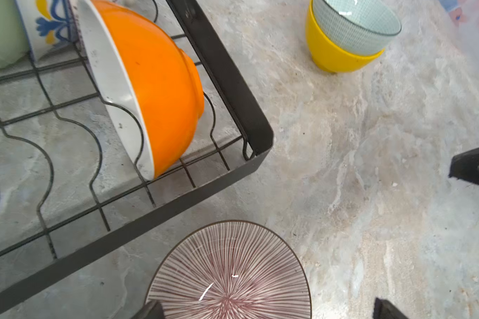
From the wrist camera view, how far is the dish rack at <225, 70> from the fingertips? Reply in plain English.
The gap from the gripper tips to the dish rack at <225, 70> is around 0.192 metres.

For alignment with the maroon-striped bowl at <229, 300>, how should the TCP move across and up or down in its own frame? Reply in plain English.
Aligning the claw with the maroon-striped bowl at <229, 300> in the end effector's frame takes 0.033 metres to the left and 0.085 metres down.

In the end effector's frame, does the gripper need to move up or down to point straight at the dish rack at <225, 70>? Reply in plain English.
To aim directly at the dish rack at <225, 70>, the end effector must shift, in its own frame, up.

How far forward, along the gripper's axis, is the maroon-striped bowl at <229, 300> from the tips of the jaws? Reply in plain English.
The along-axis distance from the fingertips to the maroon-striped bowl at <229, 300> works out to 0.067 metres.

